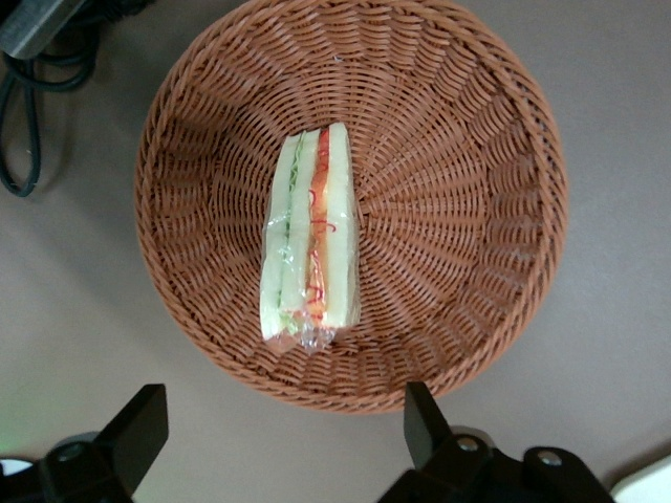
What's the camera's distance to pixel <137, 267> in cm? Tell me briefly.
Estimated at 36.6 cm.
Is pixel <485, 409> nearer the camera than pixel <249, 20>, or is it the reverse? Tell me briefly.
Pixel <249, 20>, it seems.
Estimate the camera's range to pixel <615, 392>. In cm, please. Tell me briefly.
The depth is 33.0 cm.
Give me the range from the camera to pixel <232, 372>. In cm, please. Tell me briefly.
31.4 cm, roughly.
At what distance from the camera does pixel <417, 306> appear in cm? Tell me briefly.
Close to 32.2 cm.
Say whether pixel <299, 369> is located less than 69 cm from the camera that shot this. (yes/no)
yes
